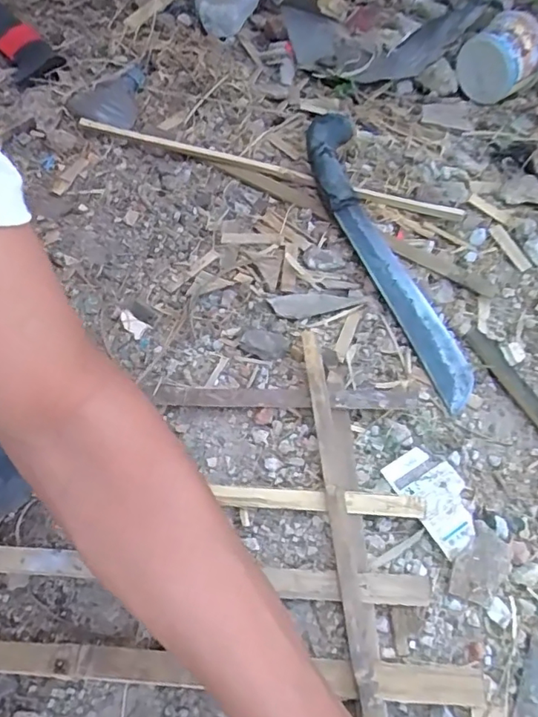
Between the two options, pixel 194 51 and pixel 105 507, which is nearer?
pixel 105 507

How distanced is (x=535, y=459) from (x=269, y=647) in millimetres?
319

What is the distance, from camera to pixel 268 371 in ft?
1.714

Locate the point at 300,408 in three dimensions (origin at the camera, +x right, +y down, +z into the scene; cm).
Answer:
(2.9, 4.6, 48.4)

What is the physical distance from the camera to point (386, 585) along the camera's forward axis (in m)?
0.395

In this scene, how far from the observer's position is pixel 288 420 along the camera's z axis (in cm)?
48.8

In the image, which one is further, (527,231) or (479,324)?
(527,231)

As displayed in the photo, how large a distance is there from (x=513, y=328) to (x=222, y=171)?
0.388 meters

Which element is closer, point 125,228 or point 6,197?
point 6,197

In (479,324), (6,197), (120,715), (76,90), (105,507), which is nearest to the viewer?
(6,197)

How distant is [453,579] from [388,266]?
31.2 cm

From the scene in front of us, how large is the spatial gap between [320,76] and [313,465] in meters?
0.600

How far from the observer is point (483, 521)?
43.9 cm

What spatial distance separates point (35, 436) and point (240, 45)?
779 millimetres

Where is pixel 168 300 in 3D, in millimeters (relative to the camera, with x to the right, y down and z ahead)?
(-108, -62, 569)

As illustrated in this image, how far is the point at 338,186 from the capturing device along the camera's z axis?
1.921ft

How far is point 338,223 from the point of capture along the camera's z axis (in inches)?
23.67

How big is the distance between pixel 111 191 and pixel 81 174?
0.171 ft

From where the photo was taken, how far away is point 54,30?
827 millimetres

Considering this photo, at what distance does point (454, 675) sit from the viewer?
0.367m

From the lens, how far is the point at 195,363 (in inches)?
20.63

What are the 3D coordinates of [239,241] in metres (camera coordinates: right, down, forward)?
(-0.034, -0.133, 0.605)

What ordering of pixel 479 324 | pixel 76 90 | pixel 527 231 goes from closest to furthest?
1. pixel 479 324
2. pixel 527 231
3. pixel 76 90
